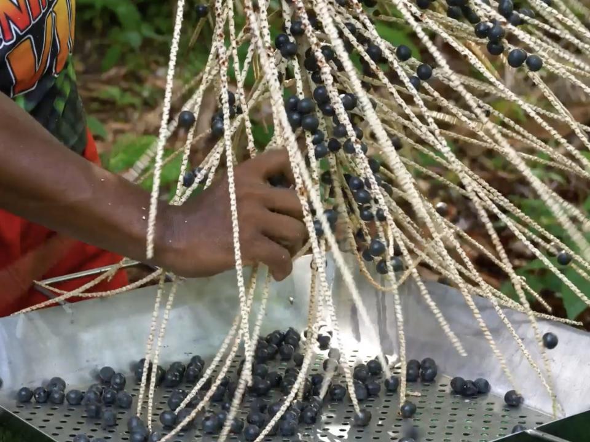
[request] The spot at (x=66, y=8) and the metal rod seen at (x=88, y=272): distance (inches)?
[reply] 8.8 in.
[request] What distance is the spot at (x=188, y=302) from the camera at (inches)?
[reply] 39.3 in.
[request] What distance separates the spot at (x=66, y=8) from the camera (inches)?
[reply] 40.4 in.
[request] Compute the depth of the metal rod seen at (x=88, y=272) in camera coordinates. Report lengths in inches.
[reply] 37.4 in.
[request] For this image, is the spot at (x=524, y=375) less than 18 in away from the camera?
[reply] No.
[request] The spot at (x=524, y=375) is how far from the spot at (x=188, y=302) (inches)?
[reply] 10.3 in.
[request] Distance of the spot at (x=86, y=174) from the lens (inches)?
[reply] 32.5 in.
